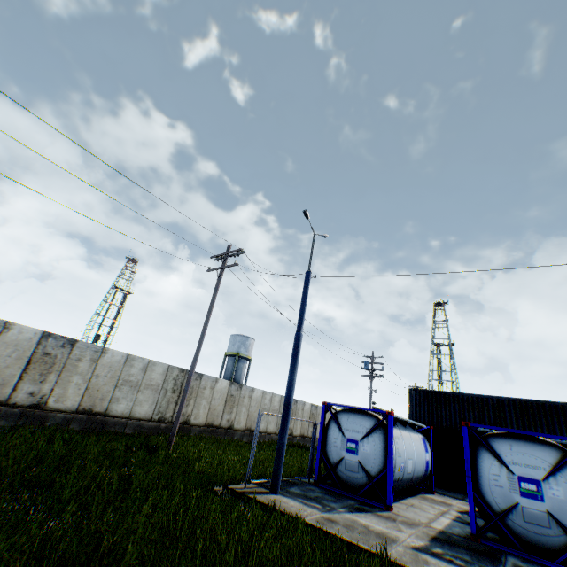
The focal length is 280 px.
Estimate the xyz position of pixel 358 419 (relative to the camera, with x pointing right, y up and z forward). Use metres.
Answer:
(2.96, -5.38, 11.21)

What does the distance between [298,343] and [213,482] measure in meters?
5.13

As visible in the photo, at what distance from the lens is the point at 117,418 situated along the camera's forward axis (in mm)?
13688

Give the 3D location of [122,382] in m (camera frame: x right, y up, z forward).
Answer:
(-7.99, -4.91, 14.09)

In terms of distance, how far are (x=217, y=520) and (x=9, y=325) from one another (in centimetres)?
1136

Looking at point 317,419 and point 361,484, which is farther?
point 317,419

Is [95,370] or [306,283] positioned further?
[95,370]

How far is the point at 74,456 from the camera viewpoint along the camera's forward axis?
7.77 m

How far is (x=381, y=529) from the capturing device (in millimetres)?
7324

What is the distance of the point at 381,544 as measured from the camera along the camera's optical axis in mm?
6332

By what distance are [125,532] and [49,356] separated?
10.6 meters

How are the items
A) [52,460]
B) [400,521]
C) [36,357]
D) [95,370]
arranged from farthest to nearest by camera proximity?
[95,370] → [36,357] → [400,521] → [52,460]

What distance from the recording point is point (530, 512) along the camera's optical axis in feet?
24.8

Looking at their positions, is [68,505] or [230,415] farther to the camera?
[230,415]

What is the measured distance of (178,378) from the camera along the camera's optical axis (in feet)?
54.1

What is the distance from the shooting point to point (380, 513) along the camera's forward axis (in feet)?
28.7

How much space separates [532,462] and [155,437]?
13696mm

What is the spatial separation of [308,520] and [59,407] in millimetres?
11314

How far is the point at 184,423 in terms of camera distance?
16.5 m

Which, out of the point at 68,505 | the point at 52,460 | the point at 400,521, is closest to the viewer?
the point at 68,505

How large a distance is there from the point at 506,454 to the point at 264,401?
1642cm

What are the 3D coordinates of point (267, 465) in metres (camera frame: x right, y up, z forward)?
(-0.67, -7.81, 12.16)

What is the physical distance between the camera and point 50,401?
38.7ft
